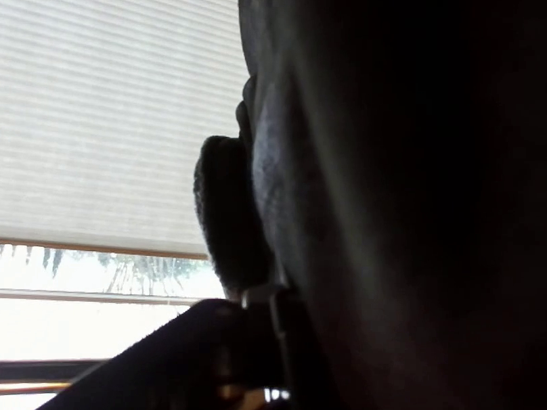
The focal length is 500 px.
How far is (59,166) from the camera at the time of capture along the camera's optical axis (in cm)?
110.8

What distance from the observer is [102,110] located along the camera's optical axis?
1152 millimetres

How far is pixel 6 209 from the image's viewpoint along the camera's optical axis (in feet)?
3.449

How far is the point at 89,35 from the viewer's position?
1.123 meters

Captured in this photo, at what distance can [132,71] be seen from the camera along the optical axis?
1187mm

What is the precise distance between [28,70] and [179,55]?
36.8cm

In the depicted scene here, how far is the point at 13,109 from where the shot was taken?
104.4cm

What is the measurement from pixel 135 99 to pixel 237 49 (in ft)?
1.057

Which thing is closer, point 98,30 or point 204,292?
point 98,30

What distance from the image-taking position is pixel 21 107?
1.052 m

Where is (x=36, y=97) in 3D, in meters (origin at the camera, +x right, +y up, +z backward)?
(-0.531, 0.242, -1.069)

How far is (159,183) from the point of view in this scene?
124.8 centimetres

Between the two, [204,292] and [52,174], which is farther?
[204,292]

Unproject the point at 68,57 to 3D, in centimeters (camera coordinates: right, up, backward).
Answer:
(-46.9, 34.0, -110.2)

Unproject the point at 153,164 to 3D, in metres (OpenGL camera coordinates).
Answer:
(-0.305, 0.103, -1.235)

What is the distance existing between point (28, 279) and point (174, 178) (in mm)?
435

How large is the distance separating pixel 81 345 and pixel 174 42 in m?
0.807

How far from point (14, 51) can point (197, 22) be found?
455 mm

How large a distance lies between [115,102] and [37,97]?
0.586 ft

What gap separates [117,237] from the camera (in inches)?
47.18

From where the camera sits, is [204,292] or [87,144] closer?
[87,144]
